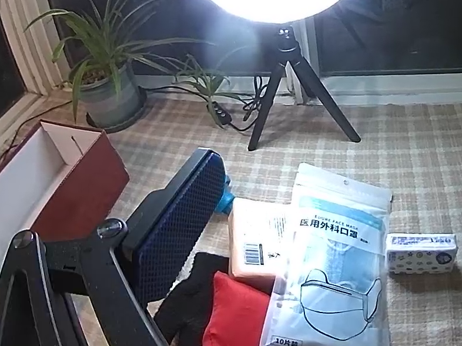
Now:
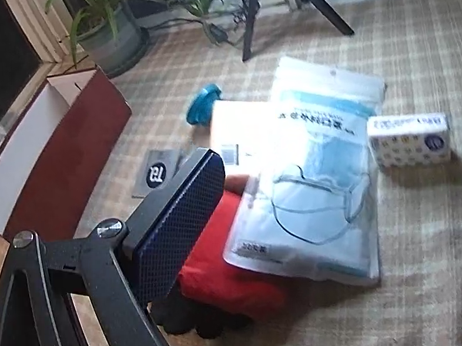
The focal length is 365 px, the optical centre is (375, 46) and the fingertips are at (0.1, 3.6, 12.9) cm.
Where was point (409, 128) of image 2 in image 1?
[423, 245]
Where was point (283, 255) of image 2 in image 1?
out of view
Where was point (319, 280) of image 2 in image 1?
out of view
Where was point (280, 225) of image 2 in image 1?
[309, 324]
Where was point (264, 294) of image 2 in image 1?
out of view
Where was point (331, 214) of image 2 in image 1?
[353, 315]
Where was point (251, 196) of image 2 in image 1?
[280, 296]
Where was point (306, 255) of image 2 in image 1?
out of view
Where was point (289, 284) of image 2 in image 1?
out of view
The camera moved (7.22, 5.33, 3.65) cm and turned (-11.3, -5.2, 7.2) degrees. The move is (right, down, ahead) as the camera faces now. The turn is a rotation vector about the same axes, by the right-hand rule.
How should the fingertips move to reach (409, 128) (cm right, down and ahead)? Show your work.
Match in image 1: (423, 245)
Lens distortion: too large to triangulate
Depth ≈ 32.1 cm
Right of the camera = (x - centre x) * depth / focal length = (409 - 375) * 32.1 / 365 = 3.0 cm
Down from the camera = (y - centre y) * depth / focal length = (128 - 46) * 32.1 / 365 = 7.2 cm
Offset = (right, down, depth) - fingertips = (3.0, 7.2, 32.1) - (0.1, 3.6, 12.9) = (2.9, 3.6, 19.2) cm
Between the fingers? no
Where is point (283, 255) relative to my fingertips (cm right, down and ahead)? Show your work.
Match in image 1: out of view, so can't triangulate
Depth ≈ 24.8 cm
Right of the camera ≈ -7.3 cm
Down from the camera ≈ 16.6 cm
Offset = (right, down, depth) - fingertips = (-7.3, 16.6, 24.8) - (0.1, 3.6, 12.9) = (-7.4, 13.0, 11.9) cm
Between the fingers? no
